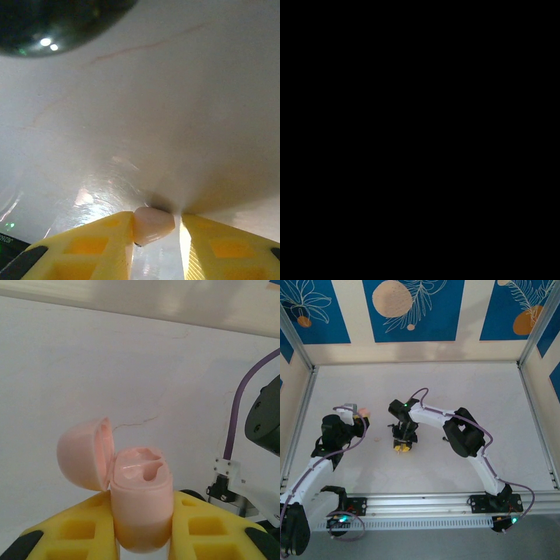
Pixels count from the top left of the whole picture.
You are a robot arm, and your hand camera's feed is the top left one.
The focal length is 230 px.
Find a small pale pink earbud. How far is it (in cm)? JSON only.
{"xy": [154, 224], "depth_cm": 8.0}
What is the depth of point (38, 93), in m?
0.062
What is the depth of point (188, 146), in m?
0.058
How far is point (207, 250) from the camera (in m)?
0.062
